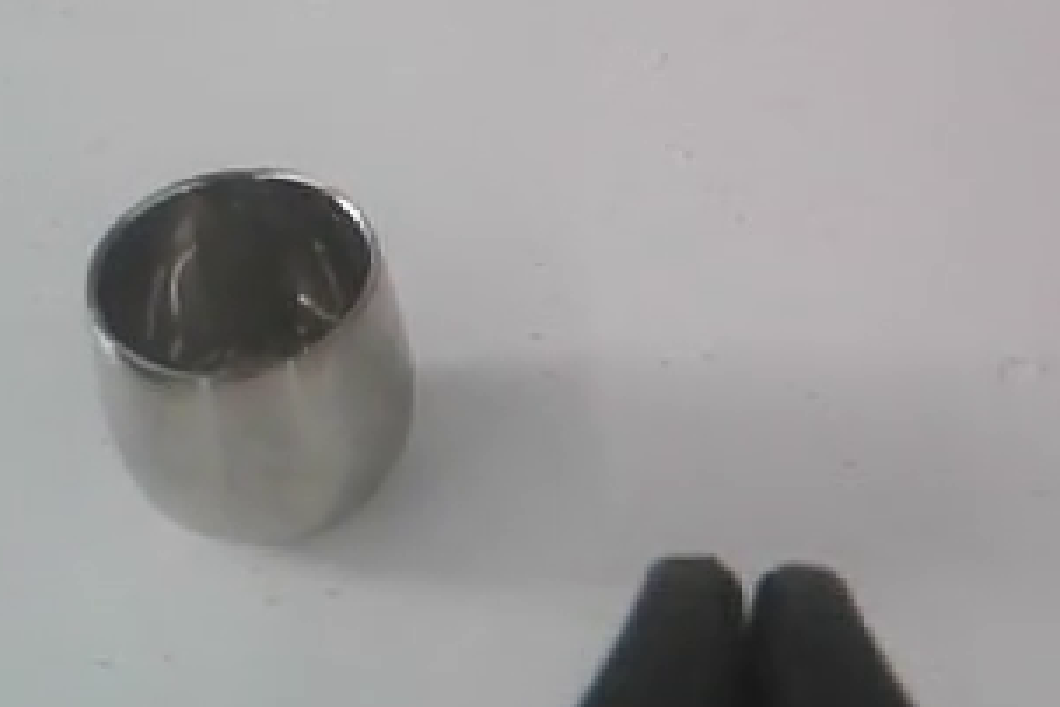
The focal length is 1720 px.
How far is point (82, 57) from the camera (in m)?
0.575
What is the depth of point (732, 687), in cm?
10.2
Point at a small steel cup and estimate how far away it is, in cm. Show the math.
Location: (243, 292)
Edge pixels: (215, 172), (288, 539)
Size in the image = √((288 − 215)² + (539 − 172)²) = 374 px
Physical size ≈ 9.3 cm
Depth = focal length × physical size / size in the image = 1720 × 9.3 / 374 = 42.8 cm
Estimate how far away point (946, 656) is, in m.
0.432
